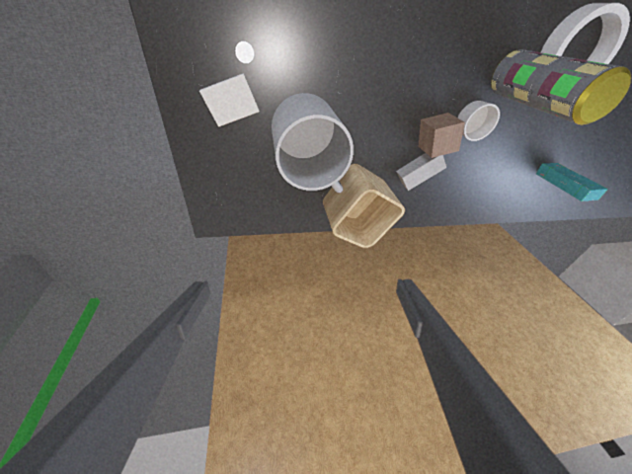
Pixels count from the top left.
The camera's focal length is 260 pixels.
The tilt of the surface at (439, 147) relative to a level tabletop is 0°.
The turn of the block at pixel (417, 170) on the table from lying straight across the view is 33°.
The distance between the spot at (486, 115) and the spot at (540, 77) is 9.7 cm.
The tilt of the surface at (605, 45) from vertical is 0°.
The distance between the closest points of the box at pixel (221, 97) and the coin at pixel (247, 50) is 1.1 cm.
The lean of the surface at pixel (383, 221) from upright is 0°.
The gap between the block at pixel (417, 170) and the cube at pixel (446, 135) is 0.8 cm.
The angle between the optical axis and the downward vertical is 43°.
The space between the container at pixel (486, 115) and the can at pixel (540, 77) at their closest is 1.3 cm.
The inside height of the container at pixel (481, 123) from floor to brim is 2.1 cm.
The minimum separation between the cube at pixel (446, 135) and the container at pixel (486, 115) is 1.4 cm.
